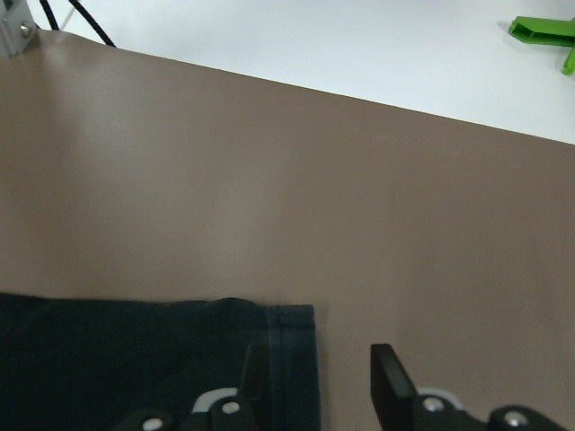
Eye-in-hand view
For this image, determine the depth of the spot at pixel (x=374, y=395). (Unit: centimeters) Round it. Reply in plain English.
The spot at pixel (x=374, y=395) appears at a camera distance of 14 cm.

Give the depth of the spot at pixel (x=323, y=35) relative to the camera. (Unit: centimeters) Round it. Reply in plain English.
The depth of the spot at pixel (x=323, y=35) is 44 cm.

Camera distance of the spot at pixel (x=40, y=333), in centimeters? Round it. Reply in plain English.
The spot at pixel (x=40, y=333) lies at roughly 19 cm from the camera.

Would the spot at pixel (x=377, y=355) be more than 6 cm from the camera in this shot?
Yep

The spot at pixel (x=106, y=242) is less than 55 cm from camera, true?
Yep

